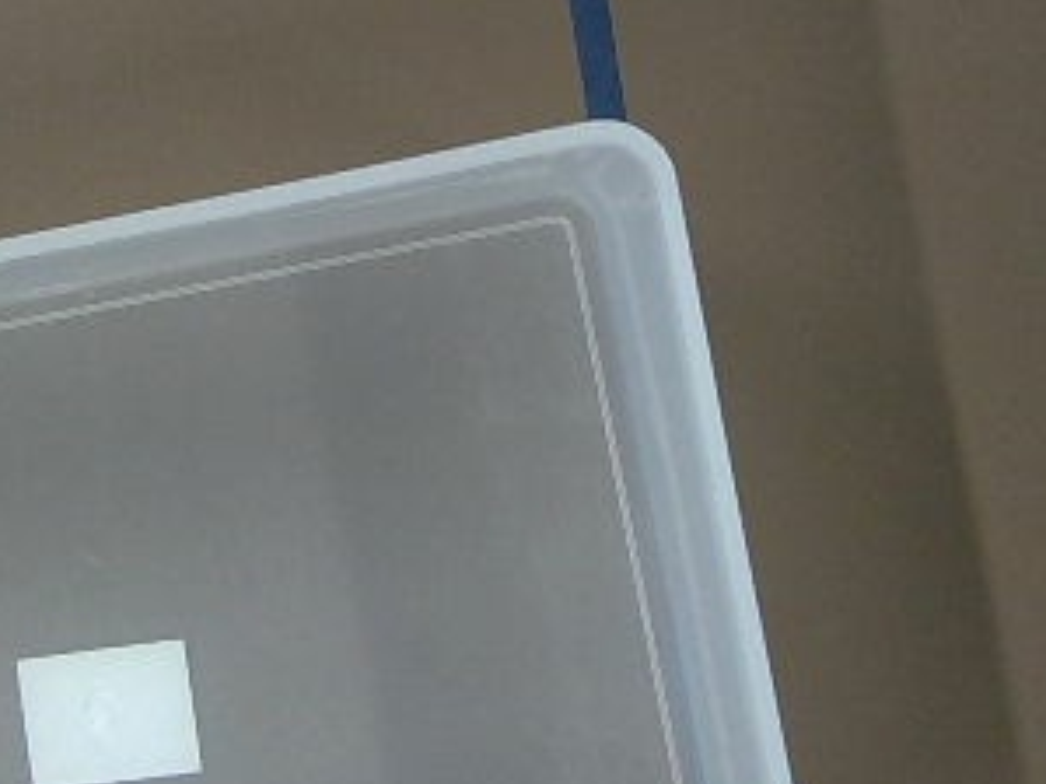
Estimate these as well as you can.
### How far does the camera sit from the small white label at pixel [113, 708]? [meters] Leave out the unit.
0.426

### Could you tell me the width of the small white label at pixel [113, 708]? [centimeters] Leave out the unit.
4.4

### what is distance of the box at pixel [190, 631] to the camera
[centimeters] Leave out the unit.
42.6

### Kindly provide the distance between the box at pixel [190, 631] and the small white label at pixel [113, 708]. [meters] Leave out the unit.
0.029

